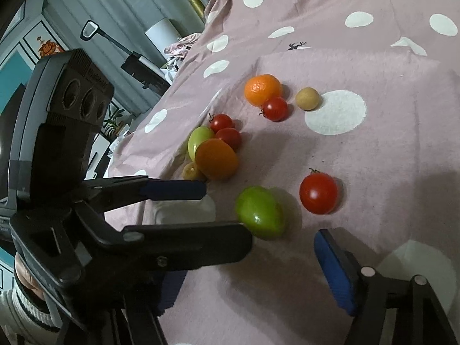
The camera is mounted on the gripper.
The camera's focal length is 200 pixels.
Which of the image's two halves, right or left, should you print if you want the tomato at [317, 189] in the print?
Right.
To make 'the beige fruit at [307, 99] is ___ the camera than the tomato at [317, 189]' false, which would you put in the blank, closer to or farther from?
Closer to.
Sorting detections by x descending, would the beige fruit at [307, 99] come before or after an object sitting exactly at the image centre?
Before.
